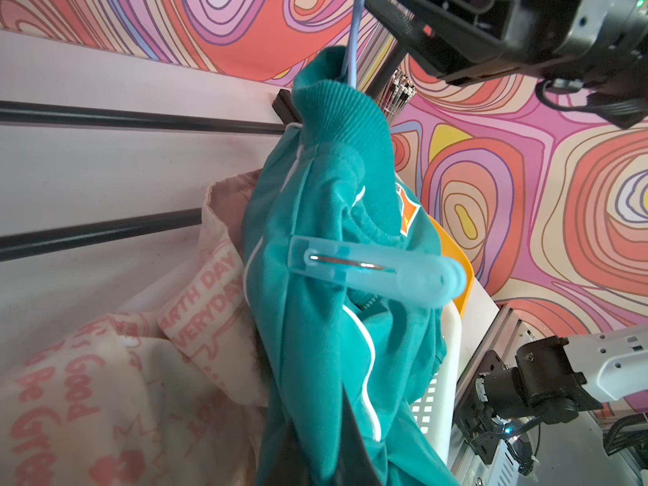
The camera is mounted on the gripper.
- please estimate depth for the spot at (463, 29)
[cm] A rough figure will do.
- 14 cm.
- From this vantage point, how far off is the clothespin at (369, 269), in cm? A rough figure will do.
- 8 cm.
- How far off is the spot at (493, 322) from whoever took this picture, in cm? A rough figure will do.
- 62 cm.
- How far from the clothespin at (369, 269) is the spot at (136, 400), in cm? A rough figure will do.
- 12 cm.
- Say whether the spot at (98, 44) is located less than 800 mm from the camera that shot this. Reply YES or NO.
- YES.
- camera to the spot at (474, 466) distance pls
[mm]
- 380 mm.
